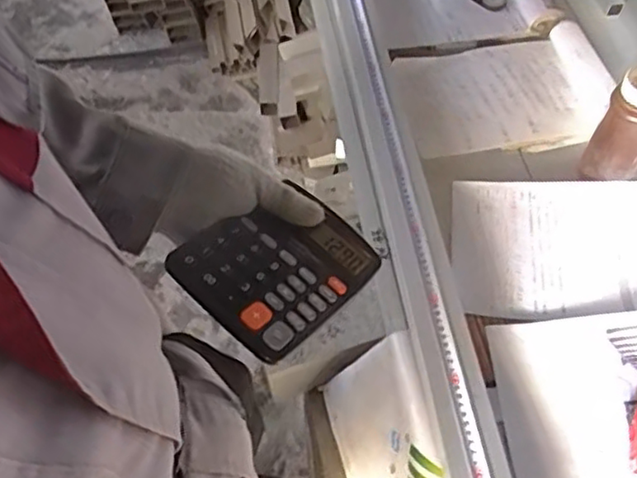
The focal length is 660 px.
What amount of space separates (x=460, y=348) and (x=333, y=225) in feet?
0.852

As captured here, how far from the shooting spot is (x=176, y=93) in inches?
74.66

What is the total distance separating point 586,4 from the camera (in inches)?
40.58

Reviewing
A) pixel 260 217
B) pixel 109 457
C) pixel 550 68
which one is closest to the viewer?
pixel 109 457

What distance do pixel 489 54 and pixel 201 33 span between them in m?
1.148

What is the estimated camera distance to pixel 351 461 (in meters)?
0.843

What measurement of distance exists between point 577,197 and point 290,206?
0.485 metres

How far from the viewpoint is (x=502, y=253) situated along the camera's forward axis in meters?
0.840

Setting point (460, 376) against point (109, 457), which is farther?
point (460, 376)

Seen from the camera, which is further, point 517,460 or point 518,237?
point 518,237

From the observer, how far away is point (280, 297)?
0.501 meters

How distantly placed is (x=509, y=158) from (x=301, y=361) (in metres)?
0.398

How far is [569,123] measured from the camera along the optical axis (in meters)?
0.956

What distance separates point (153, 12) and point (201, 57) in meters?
0.184

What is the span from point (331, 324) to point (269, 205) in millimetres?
372

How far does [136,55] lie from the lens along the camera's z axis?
1.984 m

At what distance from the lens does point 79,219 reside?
0.307 m

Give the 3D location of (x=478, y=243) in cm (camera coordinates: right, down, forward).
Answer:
(21.0, 0.5, 85.4)

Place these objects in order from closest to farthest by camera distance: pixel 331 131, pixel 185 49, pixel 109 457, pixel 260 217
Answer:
pixel 109 457, pixel 260 217, pixel 331 131, pixel 185 49

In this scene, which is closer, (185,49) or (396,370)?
(396,370)

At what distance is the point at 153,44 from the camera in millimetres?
1963

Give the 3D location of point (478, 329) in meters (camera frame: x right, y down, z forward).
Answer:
(0.189, 0.108, 0.775)

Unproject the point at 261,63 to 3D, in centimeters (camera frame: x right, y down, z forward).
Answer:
(-14.9, -46.5, 174.6)
